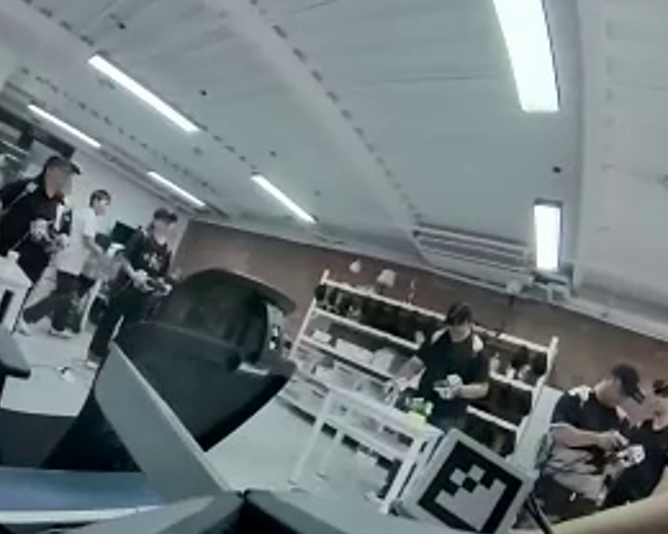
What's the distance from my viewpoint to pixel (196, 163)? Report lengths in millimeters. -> 4700
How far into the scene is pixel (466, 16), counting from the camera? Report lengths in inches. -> 76.4
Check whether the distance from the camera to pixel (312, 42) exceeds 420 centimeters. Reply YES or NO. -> NO
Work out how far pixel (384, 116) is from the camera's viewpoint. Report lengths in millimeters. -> 3137
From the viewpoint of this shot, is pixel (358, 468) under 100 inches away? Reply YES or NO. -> NO
